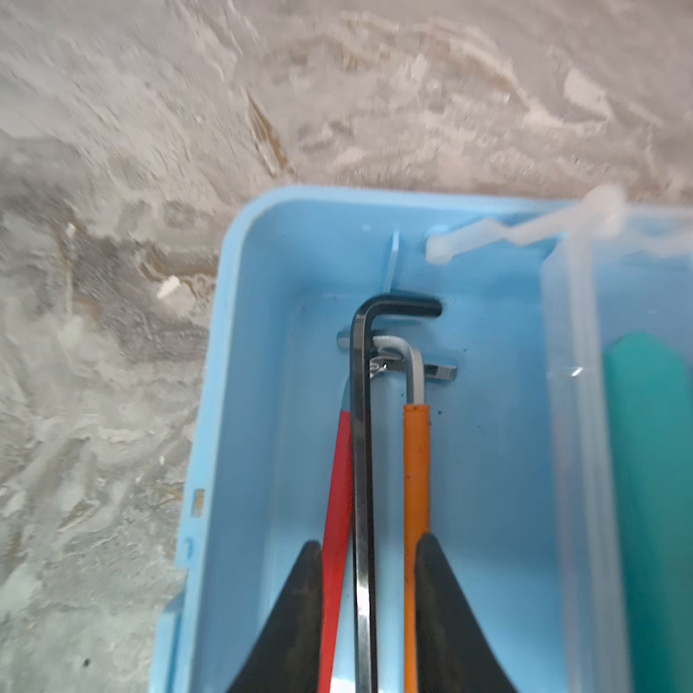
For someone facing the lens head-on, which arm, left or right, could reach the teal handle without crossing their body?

Left.

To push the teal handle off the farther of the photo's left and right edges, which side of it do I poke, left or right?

Right.

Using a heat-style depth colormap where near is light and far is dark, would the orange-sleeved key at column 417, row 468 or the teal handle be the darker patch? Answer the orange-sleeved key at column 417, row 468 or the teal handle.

The orange-sleeved key.

